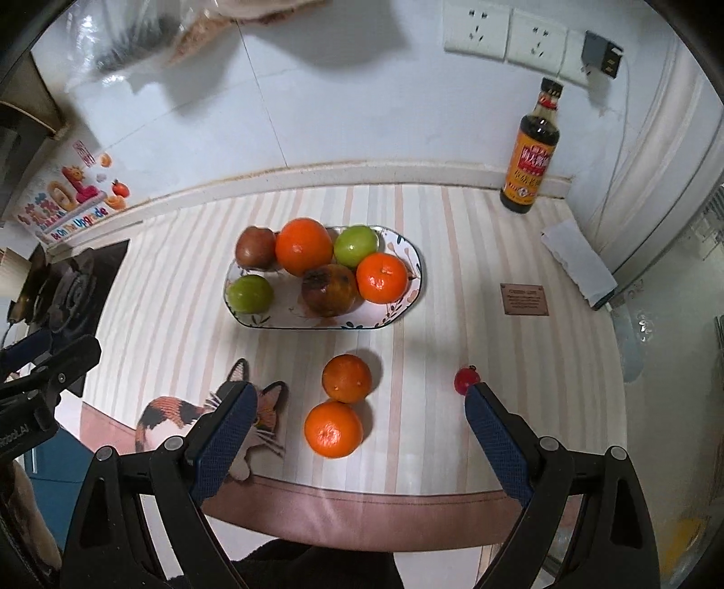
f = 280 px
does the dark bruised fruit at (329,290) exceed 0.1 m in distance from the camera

Yes.

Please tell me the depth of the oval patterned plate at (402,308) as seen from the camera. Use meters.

About 0.326 m.

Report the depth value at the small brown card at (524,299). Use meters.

About 0.344 m.

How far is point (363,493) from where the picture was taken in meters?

About 0.265 m.

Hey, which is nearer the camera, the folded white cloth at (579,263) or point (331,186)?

The folded white cloth at (579,263).

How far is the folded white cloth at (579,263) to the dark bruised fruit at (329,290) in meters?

About 0.390 m.

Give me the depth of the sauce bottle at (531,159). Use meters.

About 0.310 m.

